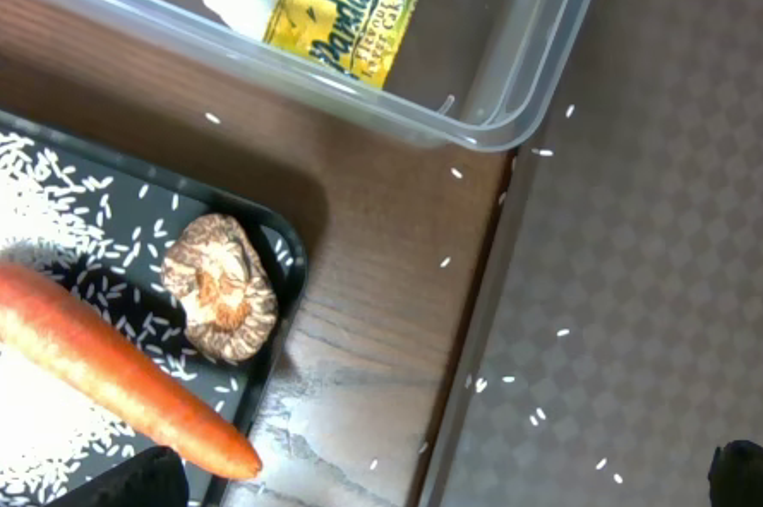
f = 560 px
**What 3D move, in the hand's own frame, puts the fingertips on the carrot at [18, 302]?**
It's 6.4 inches left, 1.1 inches down and 4.4 inches forward.

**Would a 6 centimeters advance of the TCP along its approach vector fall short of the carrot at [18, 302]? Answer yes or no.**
yes

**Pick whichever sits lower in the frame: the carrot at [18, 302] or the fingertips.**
In the frame, the fingertips appear lower than the carrot at [18, 302].

